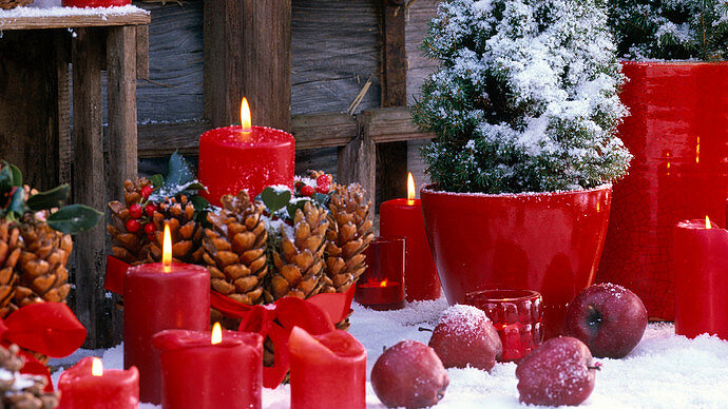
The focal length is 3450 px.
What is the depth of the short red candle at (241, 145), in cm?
301.6
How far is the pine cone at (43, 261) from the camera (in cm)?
283.8
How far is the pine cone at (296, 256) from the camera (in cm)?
295.7
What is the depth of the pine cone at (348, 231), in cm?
300.4
